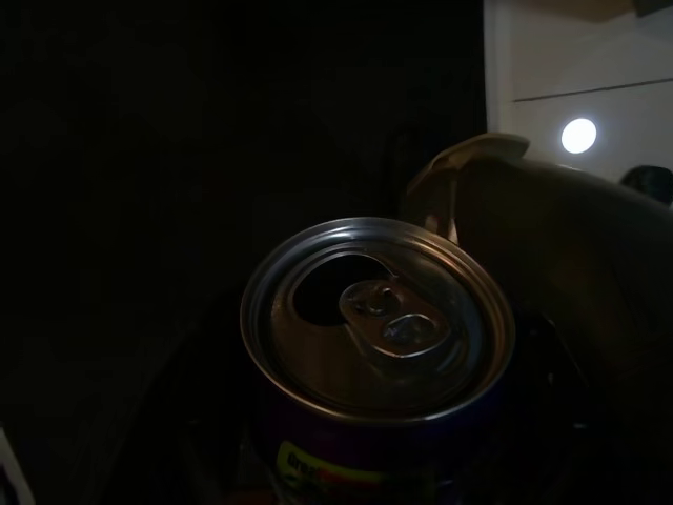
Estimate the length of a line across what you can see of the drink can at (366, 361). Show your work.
Physical span ≈ 4.3 cm
Edges: (253, 361), (508, 361)
Span in pixels = 508 - 253 = 255 px
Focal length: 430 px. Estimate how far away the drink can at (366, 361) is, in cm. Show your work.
Depth = focal length × physical span / span in pixels = 430 × 4.3 / 255 = 7.3 cm
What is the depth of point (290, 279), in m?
0.085
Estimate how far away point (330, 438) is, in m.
0.065
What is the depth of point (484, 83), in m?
0.512
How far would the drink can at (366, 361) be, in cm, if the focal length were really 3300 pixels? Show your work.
Depth = focal length × physical span / span in pixels = 3300 × 4.3 / 255 = 55.6 cm
